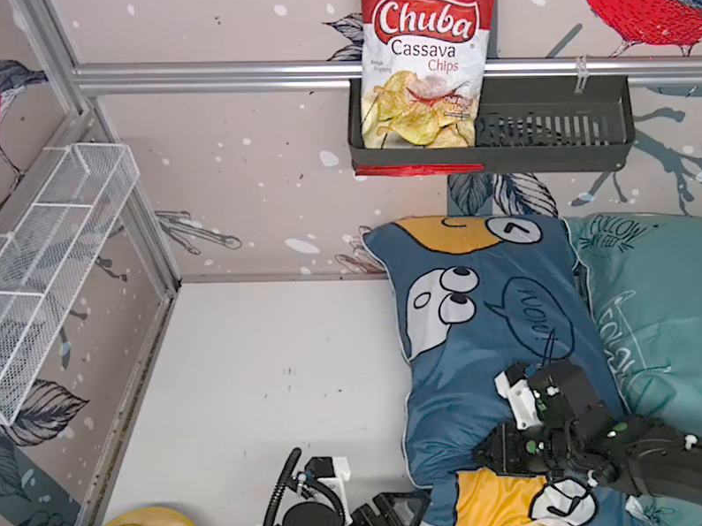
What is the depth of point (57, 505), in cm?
94.8
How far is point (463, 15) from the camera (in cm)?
84.5
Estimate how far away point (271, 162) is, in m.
1.099
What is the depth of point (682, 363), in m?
0.902
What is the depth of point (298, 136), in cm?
105.6
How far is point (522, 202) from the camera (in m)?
1.178
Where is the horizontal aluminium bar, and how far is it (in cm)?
(81, 66), 94.3 cm
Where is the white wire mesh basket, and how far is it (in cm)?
(28, 270), 81.3 cm
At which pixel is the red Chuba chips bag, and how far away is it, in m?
(428, 26), 0.844 m
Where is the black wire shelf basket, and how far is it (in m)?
(527, 125), 1.084 m
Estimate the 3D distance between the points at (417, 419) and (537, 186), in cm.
48.9
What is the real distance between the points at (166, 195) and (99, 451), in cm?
44.9
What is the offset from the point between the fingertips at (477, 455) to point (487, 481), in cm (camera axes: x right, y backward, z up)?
1.1, 3.3, -2.8
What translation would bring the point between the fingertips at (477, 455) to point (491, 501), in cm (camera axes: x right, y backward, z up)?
1.5, 4.1, -5.3
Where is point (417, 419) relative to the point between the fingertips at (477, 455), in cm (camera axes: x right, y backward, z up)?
-8.5, -4.0, 4.5
